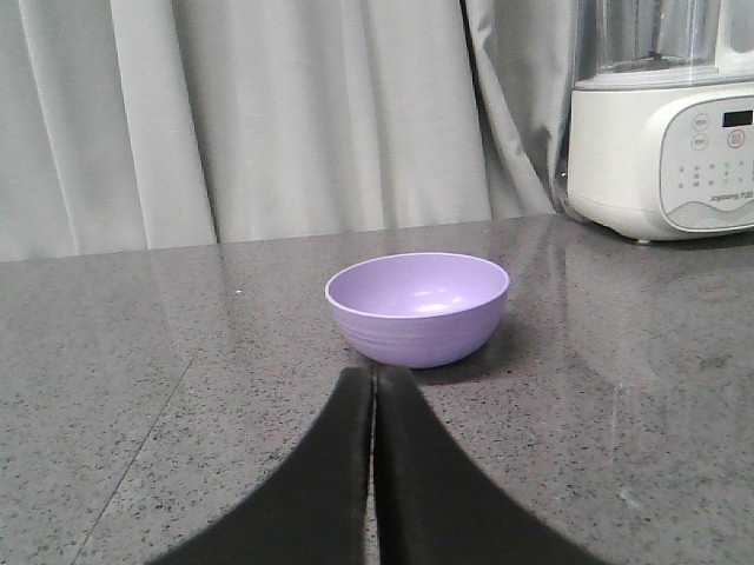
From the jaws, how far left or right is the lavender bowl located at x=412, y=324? 2.5 centimeters right, more or less.
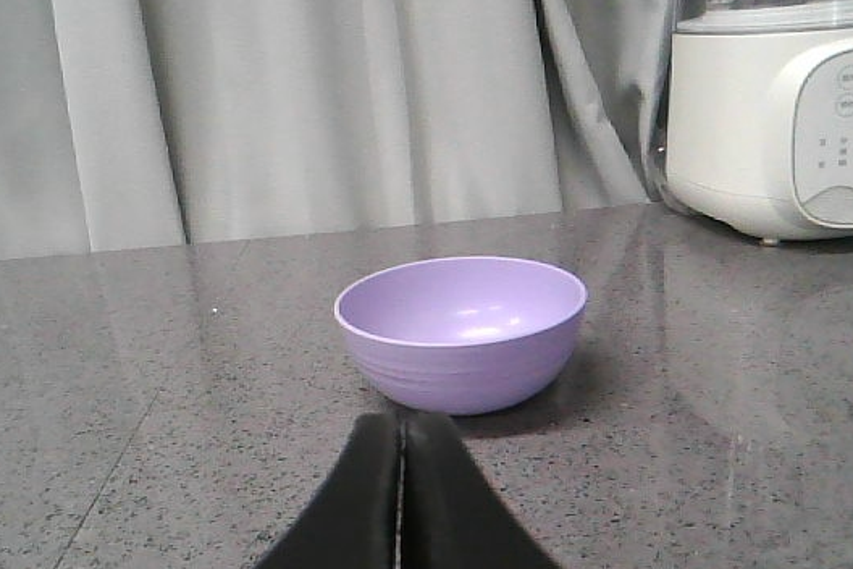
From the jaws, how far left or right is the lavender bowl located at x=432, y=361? 1.4 centimeters right, more or less.
